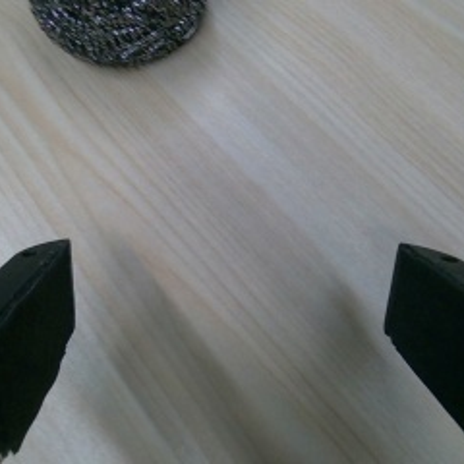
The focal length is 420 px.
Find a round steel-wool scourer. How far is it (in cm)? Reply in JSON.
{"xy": [116, 33], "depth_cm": 12.3}
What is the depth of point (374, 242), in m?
0.119
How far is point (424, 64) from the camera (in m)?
0.132
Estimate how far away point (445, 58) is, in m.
0.132
